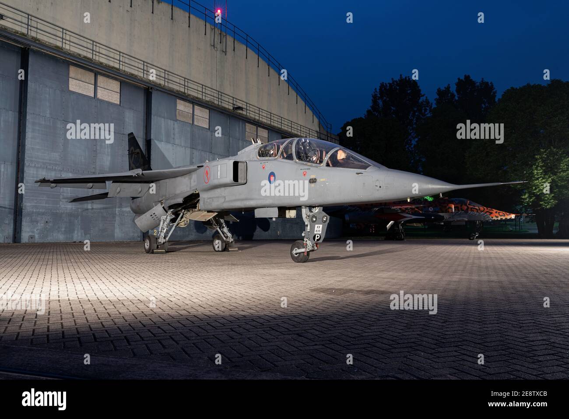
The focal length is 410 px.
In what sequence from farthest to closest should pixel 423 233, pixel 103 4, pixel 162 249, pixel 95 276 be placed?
pixel 423 233
pixel 103 4
pixel 162 249
pixel 95 276

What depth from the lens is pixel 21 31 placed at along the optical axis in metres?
23.8

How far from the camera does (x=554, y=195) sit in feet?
126

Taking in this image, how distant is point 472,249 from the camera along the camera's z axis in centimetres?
2234

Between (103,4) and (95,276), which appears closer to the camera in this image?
(95,276)

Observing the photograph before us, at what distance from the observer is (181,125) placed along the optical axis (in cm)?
3114

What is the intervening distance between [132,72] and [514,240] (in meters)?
33.8

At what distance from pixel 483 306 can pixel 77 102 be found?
25433mm

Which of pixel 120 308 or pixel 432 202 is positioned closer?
pixel 120 308

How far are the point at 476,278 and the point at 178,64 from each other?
30305mm

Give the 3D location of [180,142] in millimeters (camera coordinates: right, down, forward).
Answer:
(-7868, -5048, 30922)

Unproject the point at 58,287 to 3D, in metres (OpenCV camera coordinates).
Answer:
(-4.43, 1.54, 8.04)

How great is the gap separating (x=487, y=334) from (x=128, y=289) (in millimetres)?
6302

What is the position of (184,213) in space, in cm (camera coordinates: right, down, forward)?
(-428, 19, 1755)

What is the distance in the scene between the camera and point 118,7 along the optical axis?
29.1 metres

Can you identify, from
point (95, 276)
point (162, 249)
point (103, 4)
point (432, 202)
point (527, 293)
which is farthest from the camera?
point (432, 202)

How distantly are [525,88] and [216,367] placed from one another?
1906 inches

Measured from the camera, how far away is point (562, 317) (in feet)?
18.6

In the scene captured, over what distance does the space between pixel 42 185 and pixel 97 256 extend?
951 cm

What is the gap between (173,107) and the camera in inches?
1204

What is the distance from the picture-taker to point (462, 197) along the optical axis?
175ft

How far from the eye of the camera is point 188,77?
34.7 metres

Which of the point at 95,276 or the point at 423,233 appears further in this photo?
the point at 423,233
